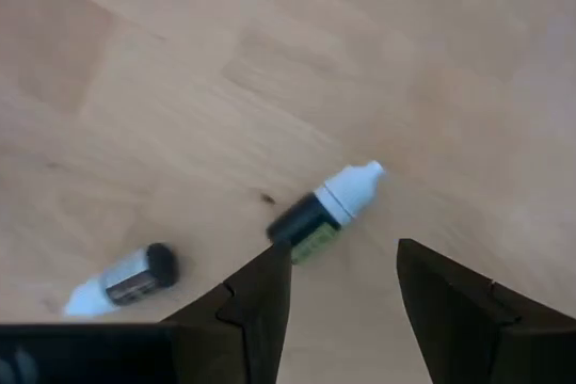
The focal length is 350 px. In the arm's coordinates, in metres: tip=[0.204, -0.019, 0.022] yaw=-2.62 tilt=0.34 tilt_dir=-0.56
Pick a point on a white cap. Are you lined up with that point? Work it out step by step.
White cap: at (350, 190)
Where the gripper would land: (348, 235)
Offset right in the picture ≈ 0.001 m
Offset up in the picture ≈ 0.018 m
Picture right, in the arm's axes = (cos(yaw), sin(yaw)) = (cos(-2.62), sin(-2.62)) = (-0.867, -0.498)
Picture up, in the arm's axes = (-sin(yaw), cos(yaw)) = (0.498, -0.867)
Move = offset right × picture right + offset up × picture up = 0.001 × (-0.867, -0.498) + 0.018 × (0.498, -0.867) = (0.008, -0.016) m
Goal = tip + move = (0.204, -0.019) + (0.008, -0.016) = (0.212, -0.035) m
Length of the move = √(0.008² + (-0.016)²) = 0.018 m
Lined up (within 0.02 m)? 0.018 < 0.02, so yes
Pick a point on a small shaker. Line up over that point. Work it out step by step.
Small shaker: at (127, 281)
Where the gripper would land: (348, 235)
Offset right in the picture ≈ -0.086 m
Offset up in the picture ≈ -0.017 m
Picture right, in the arm's axes = (cos(yaw), sin(yaw)) = (cos(-2.62), sin(-2.62)) = (-0.867, -0.498)
Picture up, in the arm's axes = (-sin(yaw), cos(yaw)) = (0.498, -0.867)
Move = offset right × picture right + offset up × picture up = -0.086 × (-0.867, -0.498) + (-0.017) × (0.498, -0.867) = (0.066, 0.058) m
Goal = tip + move = (0.204, -0.019) + (0.066, 0.058) = (0.270, 0.039) m
Length of the move = √(0.066² + 0.058²) = 0.088 m
Lined up before the move (within 0.02 m)? 0.088 ≥ 0.02, so no
